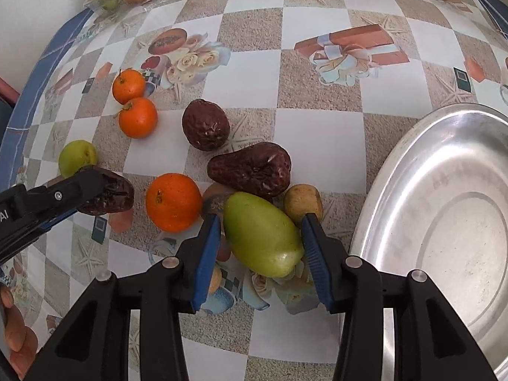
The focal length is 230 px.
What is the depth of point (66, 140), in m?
0.218
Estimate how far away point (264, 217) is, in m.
0.113
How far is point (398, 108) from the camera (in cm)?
15.3
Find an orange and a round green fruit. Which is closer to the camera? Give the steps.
Orange: at (173, 198), depth ≈ 13.2 cm
Round green fruit: at (264, 238), depth ≈ 10.7 cm
Comparison: 10.7 < 13.2
Answer: round green fruit
